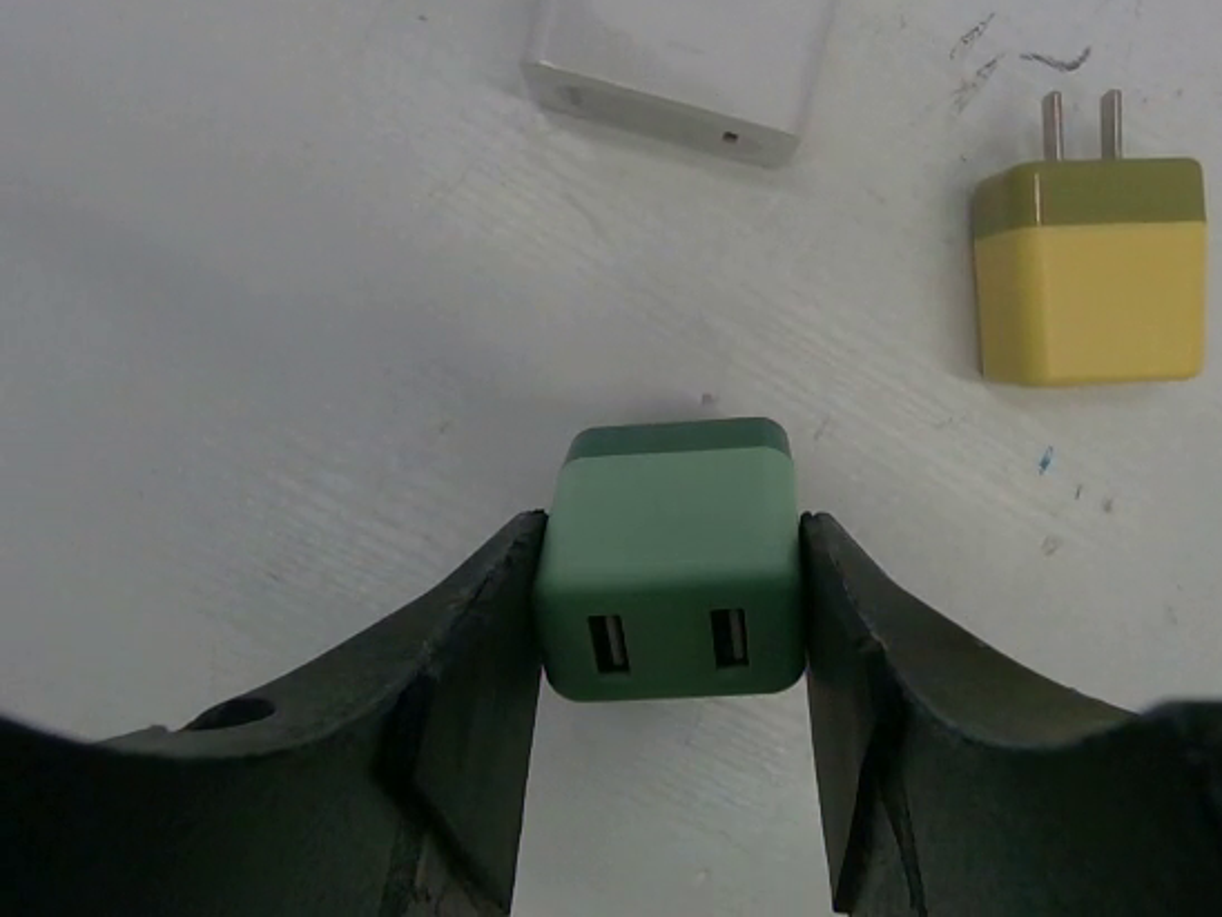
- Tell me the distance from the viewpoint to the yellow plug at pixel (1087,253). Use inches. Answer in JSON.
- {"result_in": 6.6}
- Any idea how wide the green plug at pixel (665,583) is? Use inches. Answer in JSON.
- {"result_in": 1.5}
